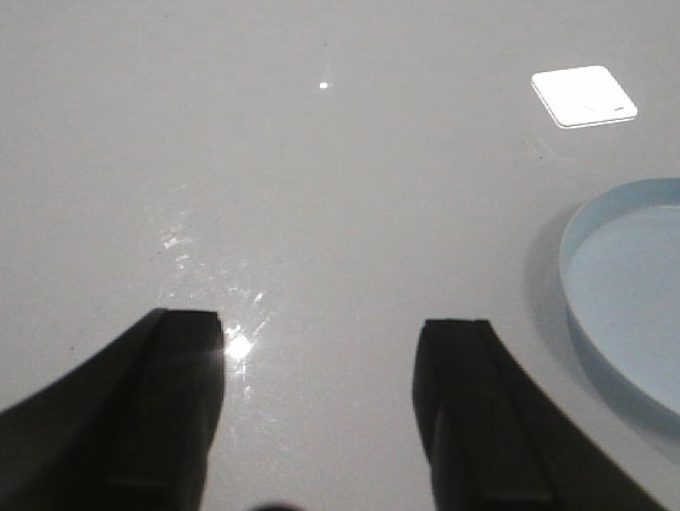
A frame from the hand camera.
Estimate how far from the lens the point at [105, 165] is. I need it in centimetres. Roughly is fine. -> 46cm
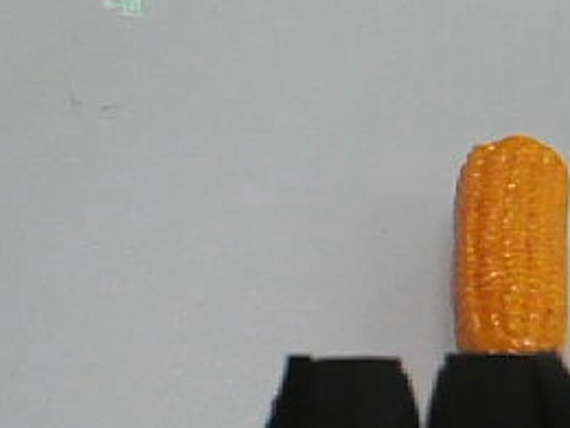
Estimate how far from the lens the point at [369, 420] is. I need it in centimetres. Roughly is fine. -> 10cm
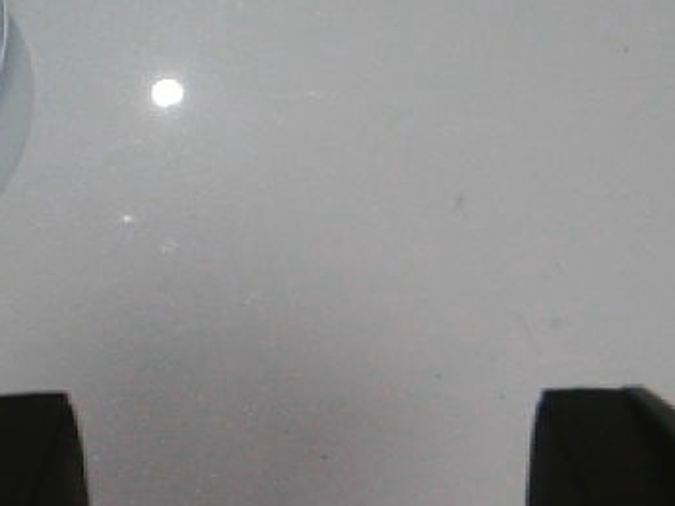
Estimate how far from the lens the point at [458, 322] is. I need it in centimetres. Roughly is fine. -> 38cm
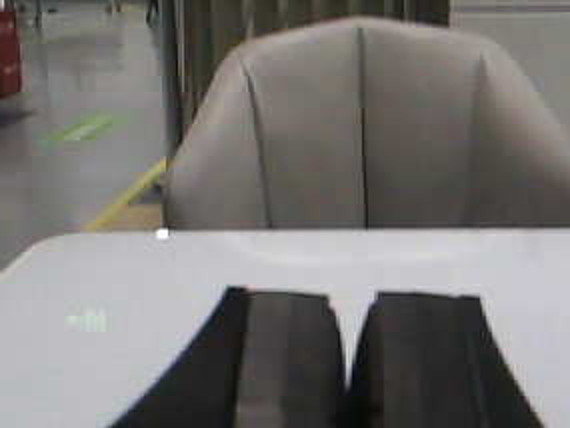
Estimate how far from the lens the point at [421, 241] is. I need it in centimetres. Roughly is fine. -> 90cm
